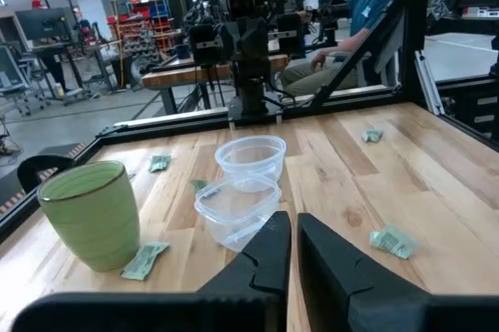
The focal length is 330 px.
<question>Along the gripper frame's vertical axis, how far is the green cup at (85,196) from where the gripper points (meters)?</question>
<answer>For the arm to point straight at the green cup at (85,196), its up/down shift in the gripper frame is 0.076m down.</answer>
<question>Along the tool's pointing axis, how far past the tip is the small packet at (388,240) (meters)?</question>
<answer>Moving straight along its axis, the tool tip reaches the level of the small packet at (388,240) after 0.212m.</answer>
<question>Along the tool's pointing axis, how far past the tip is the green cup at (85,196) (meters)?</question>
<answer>Moving straight along its axis, the tool tip reaches the level of the green cup at (85,196) after 0.198m.</answer>
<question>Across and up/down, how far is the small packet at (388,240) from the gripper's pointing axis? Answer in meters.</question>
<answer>The in-plane displacement from the gripper axis to the small packet at (388,240) amounts to 0.122m right and 0.134m down.</answer>
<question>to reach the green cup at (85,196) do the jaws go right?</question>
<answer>no</answer>
